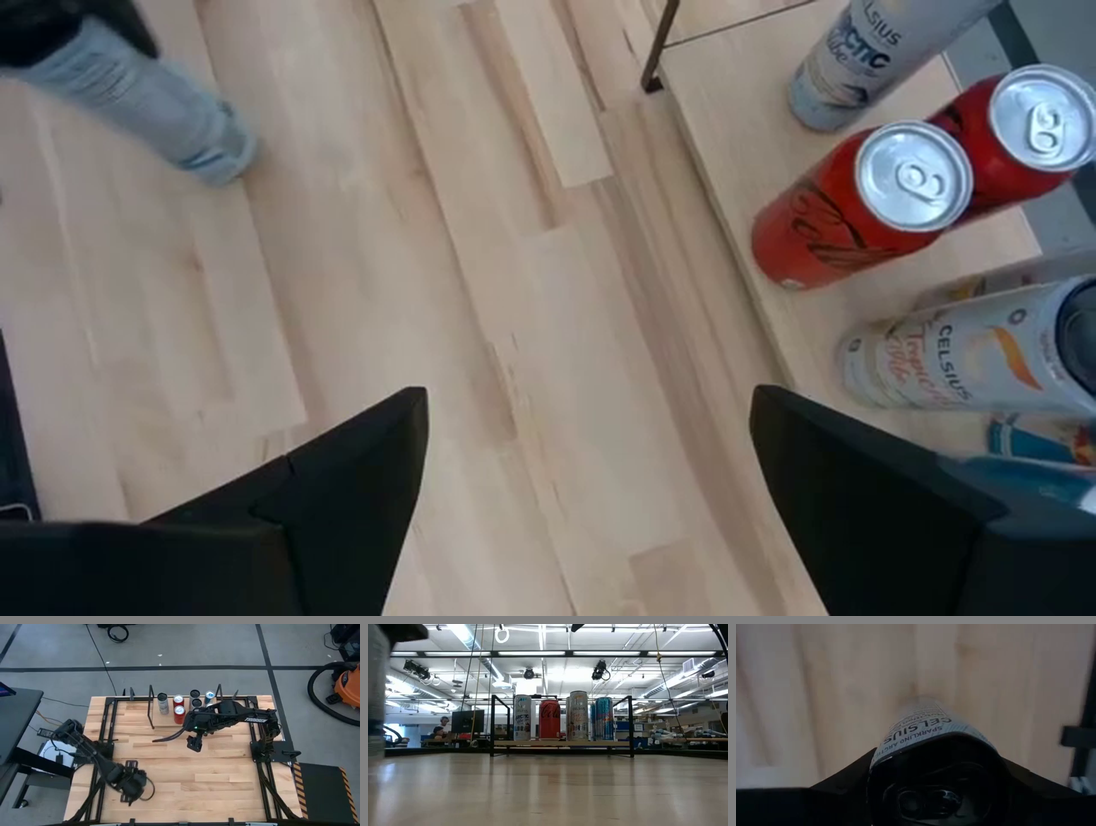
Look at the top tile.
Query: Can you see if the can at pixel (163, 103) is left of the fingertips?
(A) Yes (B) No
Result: A
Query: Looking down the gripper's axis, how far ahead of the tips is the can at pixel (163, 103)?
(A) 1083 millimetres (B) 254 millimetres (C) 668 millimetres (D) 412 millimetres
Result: B
